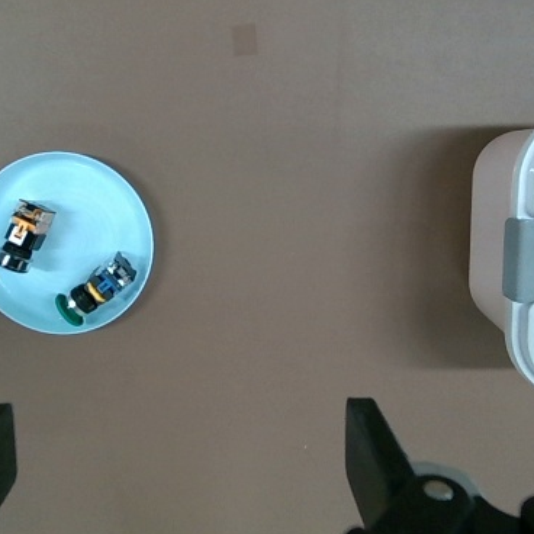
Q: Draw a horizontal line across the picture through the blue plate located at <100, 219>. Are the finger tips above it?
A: No.
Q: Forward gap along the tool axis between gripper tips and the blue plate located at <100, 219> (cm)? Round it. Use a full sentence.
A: Only counting the approach direction, the blue plate located at <100, 219> is forward of the fingertip plane by 41 centimeters.
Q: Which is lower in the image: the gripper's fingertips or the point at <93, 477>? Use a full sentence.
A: In the image, the point at <93, 477> appears lower than the gripper's fingertips.
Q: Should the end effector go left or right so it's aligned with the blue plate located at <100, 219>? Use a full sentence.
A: The blue plate located at <100, 219> is positioned to the gripper's left.
